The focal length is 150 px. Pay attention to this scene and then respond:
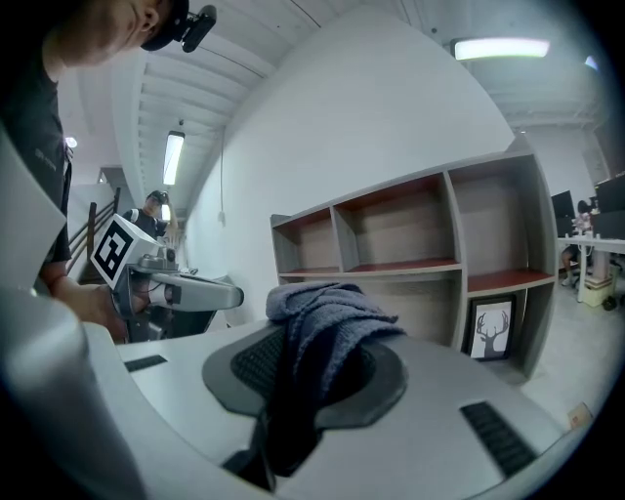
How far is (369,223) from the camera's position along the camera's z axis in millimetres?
501

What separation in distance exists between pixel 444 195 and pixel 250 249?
111.4 centimetres

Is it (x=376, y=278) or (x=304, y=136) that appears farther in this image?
(x=304, y=136)

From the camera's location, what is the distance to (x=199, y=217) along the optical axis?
2.248 metres

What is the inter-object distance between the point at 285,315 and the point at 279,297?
0.014 metres

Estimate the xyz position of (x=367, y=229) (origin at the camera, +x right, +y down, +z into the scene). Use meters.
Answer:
(0.202, -0.062, 0.508)

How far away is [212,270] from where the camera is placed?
1821 mm

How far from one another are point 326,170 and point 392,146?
0.281m

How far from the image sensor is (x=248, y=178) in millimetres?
1043

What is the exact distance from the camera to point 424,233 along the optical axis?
38.7 cm

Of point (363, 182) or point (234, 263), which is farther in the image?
point (234, 263)

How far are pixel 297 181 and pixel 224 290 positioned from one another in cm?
68.4

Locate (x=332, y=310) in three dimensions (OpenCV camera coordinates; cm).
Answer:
(1.3, 4.0, 8.8)

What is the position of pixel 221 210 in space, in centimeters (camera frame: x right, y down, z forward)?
(-99.1, -39.7, 146.4)

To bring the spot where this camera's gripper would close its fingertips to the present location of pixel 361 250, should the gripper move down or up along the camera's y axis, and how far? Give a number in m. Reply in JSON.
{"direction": "up", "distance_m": 0.038}

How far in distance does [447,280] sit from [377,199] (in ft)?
1.084

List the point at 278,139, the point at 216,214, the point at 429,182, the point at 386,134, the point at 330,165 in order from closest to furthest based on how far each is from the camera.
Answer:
the point at 429,182
the point at 386,134
the point at 330,165
the point at 278,139
the point at 216,214

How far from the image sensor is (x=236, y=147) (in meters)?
1.209

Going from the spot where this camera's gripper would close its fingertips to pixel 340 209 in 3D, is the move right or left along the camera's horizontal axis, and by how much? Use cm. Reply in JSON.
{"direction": "right", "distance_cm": 10.3}

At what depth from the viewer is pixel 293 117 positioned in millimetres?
714

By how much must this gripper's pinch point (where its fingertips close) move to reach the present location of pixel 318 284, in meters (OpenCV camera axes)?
(0.013, -0.023, 0.008)

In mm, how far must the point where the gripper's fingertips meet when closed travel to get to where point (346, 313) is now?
39

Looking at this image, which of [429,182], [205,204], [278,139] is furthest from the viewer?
[205,204]

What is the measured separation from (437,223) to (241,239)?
122.7 cm

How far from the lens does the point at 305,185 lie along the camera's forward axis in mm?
684

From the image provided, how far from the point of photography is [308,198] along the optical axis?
0.677 meters

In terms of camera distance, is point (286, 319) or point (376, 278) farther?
point (376, 278)
